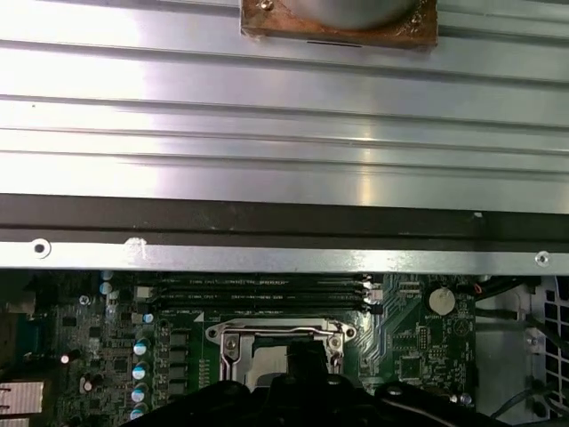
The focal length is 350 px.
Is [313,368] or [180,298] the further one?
[180,298]

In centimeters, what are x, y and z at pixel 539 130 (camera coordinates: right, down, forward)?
(22.2, -7.6, 30.3)

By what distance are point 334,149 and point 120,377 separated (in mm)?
223

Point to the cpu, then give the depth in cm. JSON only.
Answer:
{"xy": [265, 365], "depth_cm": 23.1}

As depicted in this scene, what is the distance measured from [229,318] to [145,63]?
0.648ft

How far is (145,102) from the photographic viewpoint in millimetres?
264

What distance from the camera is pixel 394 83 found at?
28.8cm

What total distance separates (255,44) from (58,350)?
257 mm

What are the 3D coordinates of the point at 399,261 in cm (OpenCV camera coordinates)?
(3.2, 1.2, 9.8)

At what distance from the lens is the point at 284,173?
27.7cm

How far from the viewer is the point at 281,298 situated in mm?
241

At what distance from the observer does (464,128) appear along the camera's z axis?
0.29 m

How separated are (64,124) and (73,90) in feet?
0.08

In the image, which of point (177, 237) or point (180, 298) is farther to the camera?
point (180, 298)

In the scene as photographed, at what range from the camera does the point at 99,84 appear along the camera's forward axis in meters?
0.25

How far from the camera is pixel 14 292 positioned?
0.651 feet

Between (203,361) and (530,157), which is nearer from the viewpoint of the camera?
(203,361)

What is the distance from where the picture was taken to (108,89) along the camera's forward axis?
0.26m
